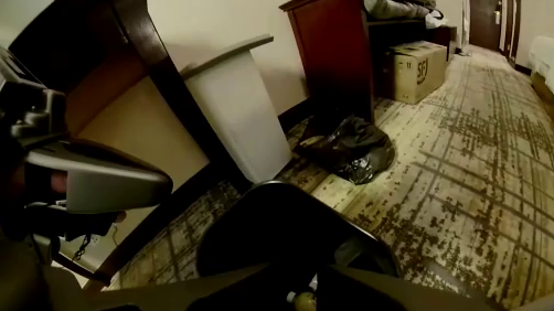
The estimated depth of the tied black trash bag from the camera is 58 cm.
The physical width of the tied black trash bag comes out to 23 cm.
